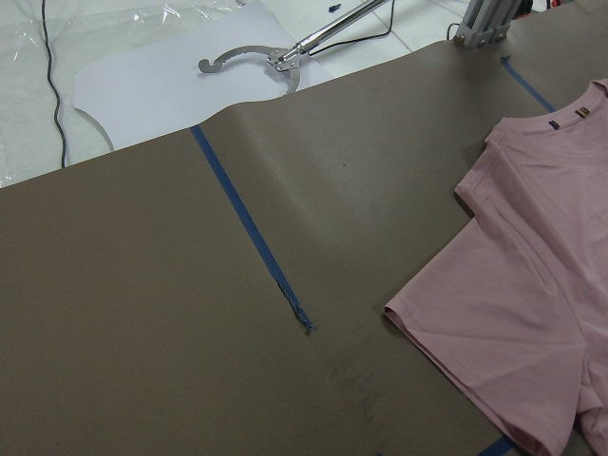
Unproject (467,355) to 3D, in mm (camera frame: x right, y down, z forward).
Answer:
(138, 106, 373)

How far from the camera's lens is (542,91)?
0.551 metres

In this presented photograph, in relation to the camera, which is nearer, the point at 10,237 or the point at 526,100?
the point at 10,237

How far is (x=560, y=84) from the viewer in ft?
1.845

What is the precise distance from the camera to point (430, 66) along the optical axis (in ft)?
1.828

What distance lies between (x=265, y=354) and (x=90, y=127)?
42.5 centimetres

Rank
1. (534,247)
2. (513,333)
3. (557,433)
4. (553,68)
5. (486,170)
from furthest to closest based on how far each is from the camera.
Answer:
(553,68) > (486,170) > (534,247) > (513,333) > (557,433)

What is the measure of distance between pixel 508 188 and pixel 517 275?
10.0 cm

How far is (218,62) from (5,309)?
1.480ft

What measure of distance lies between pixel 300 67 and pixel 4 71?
432 millimetres

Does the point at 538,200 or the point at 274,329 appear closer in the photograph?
the point at 274,329

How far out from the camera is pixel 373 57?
723mm

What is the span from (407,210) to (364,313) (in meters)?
0.120

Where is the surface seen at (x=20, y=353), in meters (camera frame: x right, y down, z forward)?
(-0.222, 0.096, 0.343)

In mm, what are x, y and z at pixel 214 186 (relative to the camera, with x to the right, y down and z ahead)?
(-89, -44, 438)

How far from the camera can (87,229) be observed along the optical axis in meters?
0.402

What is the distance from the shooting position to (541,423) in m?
0.343

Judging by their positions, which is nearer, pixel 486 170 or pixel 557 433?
pixel 557 433

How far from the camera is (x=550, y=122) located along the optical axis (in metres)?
0.524

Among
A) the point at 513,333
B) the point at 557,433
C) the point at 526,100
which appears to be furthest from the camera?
the point at 526,100

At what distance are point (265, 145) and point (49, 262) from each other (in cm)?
23.1

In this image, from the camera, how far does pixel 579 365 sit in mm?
374

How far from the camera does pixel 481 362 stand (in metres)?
0.370
